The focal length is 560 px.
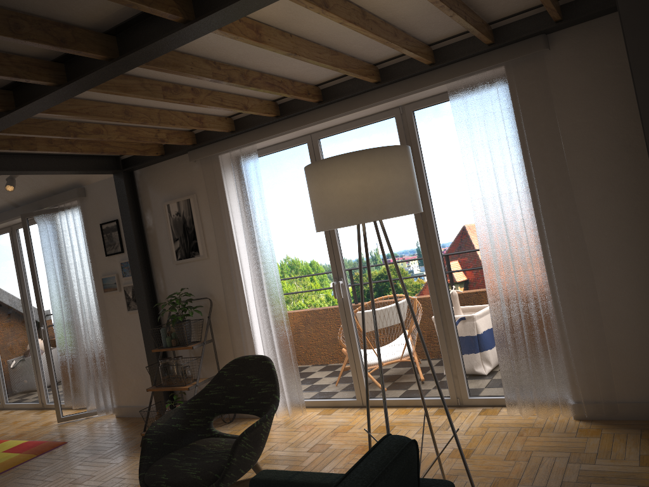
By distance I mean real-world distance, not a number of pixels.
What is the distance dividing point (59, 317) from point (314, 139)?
3441 mm

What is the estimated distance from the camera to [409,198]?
2.22 meters

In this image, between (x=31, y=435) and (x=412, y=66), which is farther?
(x=31, y=435)

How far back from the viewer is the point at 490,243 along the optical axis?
12.0 feet

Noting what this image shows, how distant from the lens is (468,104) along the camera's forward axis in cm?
364

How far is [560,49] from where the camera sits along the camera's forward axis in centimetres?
338

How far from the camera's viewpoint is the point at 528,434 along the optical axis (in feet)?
11.2

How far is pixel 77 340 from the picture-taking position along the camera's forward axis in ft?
19.3

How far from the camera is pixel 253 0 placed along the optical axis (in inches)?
84.2

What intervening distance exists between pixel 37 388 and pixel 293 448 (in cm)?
436

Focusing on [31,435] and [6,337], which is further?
[6,337]

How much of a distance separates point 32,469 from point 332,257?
2.98 meters

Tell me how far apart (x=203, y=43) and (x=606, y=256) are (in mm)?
2598

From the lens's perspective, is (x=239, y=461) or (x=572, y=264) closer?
(x=239, y=461)

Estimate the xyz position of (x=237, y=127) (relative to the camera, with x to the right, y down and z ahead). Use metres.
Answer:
(-0.70, -0.74, 4.52)

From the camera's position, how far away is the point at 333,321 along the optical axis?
4609 mm

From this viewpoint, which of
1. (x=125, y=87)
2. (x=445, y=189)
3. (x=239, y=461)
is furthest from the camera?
(x=445, y=189)

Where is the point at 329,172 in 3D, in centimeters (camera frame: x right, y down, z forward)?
(2, -19, 220)

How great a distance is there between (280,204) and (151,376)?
2.03 m

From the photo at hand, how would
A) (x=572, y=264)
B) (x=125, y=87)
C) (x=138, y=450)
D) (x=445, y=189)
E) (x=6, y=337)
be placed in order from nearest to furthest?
1. (x=125, y=87)
2. (x=572, y=264)
3. (x=445, y=189)
4. (x=138, y=450)
5. (x=6, y=337)

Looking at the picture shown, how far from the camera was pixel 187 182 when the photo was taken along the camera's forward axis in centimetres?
500

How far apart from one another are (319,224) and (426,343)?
7.45 feet

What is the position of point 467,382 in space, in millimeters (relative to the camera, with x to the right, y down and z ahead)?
(1037, 1182, 4074)
